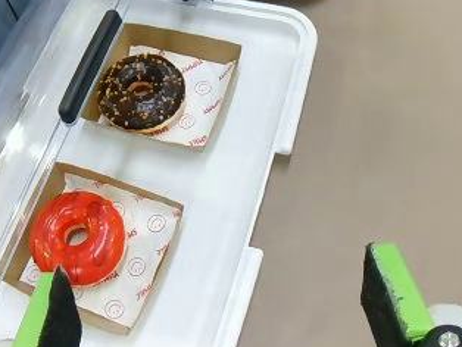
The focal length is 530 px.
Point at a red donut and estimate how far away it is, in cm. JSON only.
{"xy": [87, 260], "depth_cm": 46.0}
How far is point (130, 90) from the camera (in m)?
0.558
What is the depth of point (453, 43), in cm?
56.9
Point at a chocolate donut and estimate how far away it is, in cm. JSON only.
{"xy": [143, 87], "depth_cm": 55.8}
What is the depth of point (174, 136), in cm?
54.8
